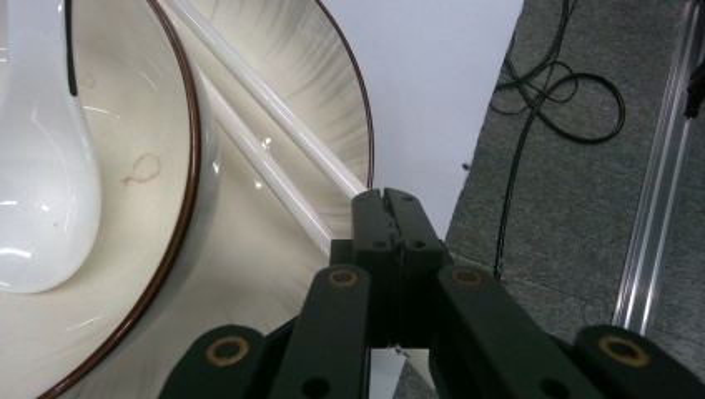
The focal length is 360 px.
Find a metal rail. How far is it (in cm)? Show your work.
Position in the image: (665, 167)
Endpoints: (648, 162), (681, 169)
Apparent span = sqrt((681 - 648)^2 + (169 - 162)^2) = 34 px
Physical span ≈ 9.0 cm
Depth = focal length * physical span / apparent span = 360 * 9.0 / 34 = 95.3 cm
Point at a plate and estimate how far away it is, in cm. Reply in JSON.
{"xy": [250, 275], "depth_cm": 13.2}
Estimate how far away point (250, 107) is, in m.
0.143
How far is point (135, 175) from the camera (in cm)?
12.6
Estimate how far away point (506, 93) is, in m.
0.921
